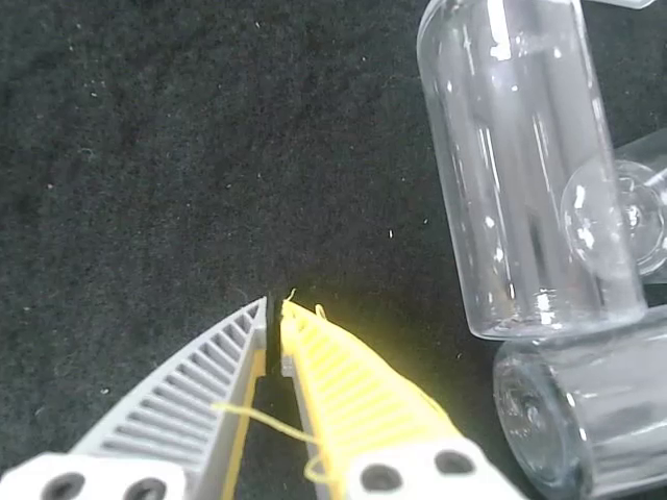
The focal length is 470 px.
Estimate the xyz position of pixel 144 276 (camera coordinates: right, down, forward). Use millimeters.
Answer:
(-52, 10, 139)

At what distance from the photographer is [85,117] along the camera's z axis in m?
0.143

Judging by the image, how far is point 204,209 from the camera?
14.2 cm

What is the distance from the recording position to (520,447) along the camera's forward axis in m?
0.129

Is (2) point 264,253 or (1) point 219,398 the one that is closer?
(1) point 219,398

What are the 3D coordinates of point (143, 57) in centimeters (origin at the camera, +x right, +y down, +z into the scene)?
(-5.5, -5.7, 14.6)

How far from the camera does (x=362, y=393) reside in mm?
95

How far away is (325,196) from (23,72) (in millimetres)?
99

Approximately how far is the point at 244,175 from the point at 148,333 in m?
0.054

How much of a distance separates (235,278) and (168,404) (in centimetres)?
5.4

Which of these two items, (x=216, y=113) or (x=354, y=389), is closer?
(x=354, y=389)

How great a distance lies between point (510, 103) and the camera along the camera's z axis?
0.120 m

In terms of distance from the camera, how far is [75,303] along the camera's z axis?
13.7cm

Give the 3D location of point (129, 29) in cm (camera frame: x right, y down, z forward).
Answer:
(-6.0, -6.6, 14.7)

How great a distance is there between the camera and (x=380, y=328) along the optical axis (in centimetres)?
14.1

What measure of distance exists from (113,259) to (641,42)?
7.11 inches

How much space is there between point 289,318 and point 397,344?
0.036 meters

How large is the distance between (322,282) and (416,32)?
86 millimetres

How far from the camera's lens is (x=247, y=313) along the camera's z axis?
12.4 cm

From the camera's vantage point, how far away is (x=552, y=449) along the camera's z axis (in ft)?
0.390
